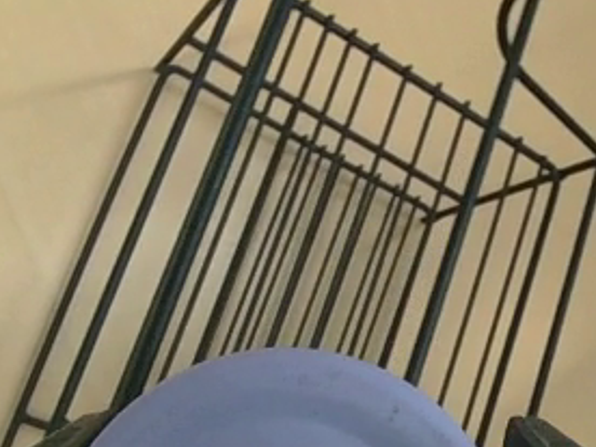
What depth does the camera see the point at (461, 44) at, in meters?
0.609 m.
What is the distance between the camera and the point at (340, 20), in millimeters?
570 mm.
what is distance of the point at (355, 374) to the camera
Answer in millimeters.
121 mm.
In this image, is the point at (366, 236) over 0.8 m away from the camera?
No.
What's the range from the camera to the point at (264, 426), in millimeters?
119 mm.
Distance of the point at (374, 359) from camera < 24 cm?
No.
